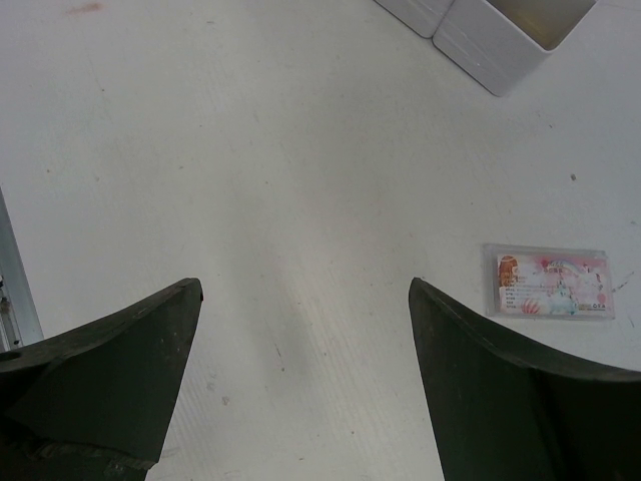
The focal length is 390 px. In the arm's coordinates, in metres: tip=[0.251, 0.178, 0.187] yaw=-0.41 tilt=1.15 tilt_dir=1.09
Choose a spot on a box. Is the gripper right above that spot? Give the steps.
Box: pixel (501, 35)
Going straight down, the gripper lands at: (278, 320)
Offset right in the picture ~ 0.176 m
Offset up in the picture ~ 0.237 m
Picture right, in the arm's axes = (cos(yaw), sin(yaw)) = (cos(-0.41), sin(-0.41)) = (0.917, -0.399)
Picture up, in the arm's axes = (-sin(yaw), cos(yaw)) = (0.399, 0.917)
Move = offset right * picture right + offset up * picture up = 0.176 * (0.917, -0.399) + 0.237 * (0.399, 0.917) = (0.256, 0.147) m
Goal = tip + move = (0.251, 0.178) + (0.256, 0.147) = (0.507, 0.325) m
Distance to move = sqrt(0.256**2 + 0.147**2) = 0.295 m
Lined up (within 0.02 m)? 0.295 >= 0.02, so no
